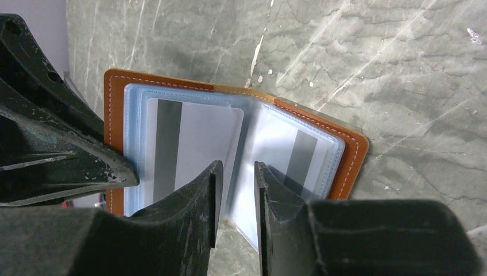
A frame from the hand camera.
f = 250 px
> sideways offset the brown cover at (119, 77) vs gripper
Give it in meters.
left 0.062 m
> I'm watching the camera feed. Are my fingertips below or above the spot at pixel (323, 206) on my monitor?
above
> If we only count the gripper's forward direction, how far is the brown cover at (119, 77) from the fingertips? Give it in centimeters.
about 2.5 cm
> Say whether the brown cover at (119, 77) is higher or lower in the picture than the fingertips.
higher
